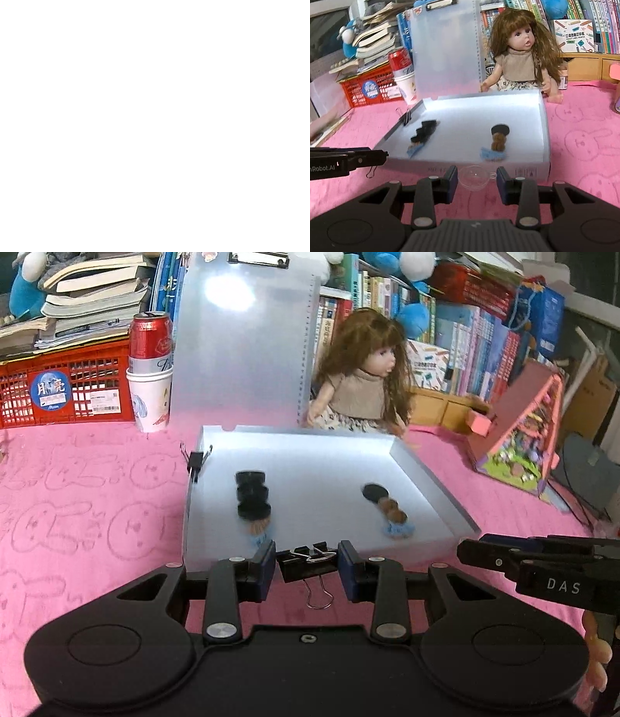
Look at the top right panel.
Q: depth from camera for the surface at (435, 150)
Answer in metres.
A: 0.320 metres.
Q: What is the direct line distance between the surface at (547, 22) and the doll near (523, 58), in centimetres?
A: 17.2 centimetres.
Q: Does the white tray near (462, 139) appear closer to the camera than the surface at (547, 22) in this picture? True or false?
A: True.
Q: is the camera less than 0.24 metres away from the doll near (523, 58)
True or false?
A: False.
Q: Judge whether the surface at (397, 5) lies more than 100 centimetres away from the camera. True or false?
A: False.
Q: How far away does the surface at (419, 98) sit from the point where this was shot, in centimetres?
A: 53.1 centimetres.
